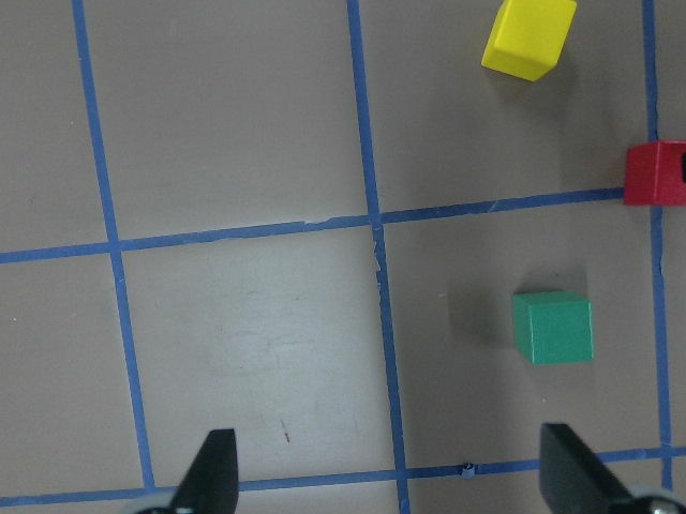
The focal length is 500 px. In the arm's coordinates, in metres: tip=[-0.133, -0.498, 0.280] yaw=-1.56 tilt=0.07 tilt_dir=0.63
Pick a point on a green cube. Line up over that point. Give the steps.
Green cube: at (553, 326)
Where the gripper would land: (375, 303)
Offset right in the picture ≈ 0.141 m
Offset up in the picture ≈ -0.013 m
Picture right, in the arm's axes = (cos(yaw), sin(yaw)) = (cos(-1.56), sin(-1.56)) = (0.011, -1.000)
Picture up, in the arm's axes = (-sin(yaw), cos(yaw)) = (1.000, 0.011)
Move = offset right * picture right + offset up * picture up = 0.141 * (0.011, -1.000) + (-0.013) * (1.000, 0.011) = (-0.011, -0.141) m
Goal = tip + move = (-0.133, -0.498) + (-0.011, -0.141) = (-0.144, -0.639) m
Distance to move = sqrt((-0.011)^2 + (-0.141)^2) = 0.141 m
Lined up already (within 0.02 m)? 0.141 >= 0.02, so no
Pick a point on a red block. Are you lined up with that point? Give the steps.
Red block: at (656, 165)
Where the gripper would land: (375, 303)
Offset right in the picture ≈ 0.216 m
Offset up in the picture ≈ 0.111 m
Picture right, in the arm's axes = (cos(yaw), sin(yaw)) = (cos(-1.56), sin(-1.56)) = (0.011, -1.000)
Picture up, in the arm's axes = (-sin(yaw), cos(yaw)) = (1.000, 0.011)
Move = offset right * picture right + offset up * picture up = 0.216 * (0.011, -1.000) + 0.111 * (1.000, 0.011) = (0.113, -0.215) m
Goal = tip + move = (-0.133, -0.498) + (0.113, -0.215) = (-0.020, -0.713) m
Distance to move = sqrt(0.113^2 + (-0.215)^2) = 0.243 m
Lined up (within 0.02 m)? 0.243 >= 0.02, so no
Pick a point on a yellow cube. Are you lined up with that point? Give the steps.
Yellow cube: at (530, 31)
Where the gripper would land: (375, 303)
Offset right in the picture ≈ 0.119 m
Offset up in the picture ≈ 0.213 m
Picture right, in the arm's axes = (cos(yaw), sin(yaw)) = (cos(-1.56), sin(-1.56)) = (0.011, -1.000)
Picture up, in the arm's axes = (-sin(yaw), cos(yaw)) = (1.000, 0.011)
Move = offset right * picture right + offset up * picture up = 0.119 * (0.011, -1.000) + 0.213 * (1.000, 0.011) = (0.214, -0.117) m
Goal = tip + move = (-0.133, -0.498) + (0.214, -0.117) = (0.081, -0.615) m
Distance to move = sqrt(0.214^2 + (-0.117)^2) = 0.244 m
Lined up (within 0.02 m)? 0.244 >= 0.02, so no
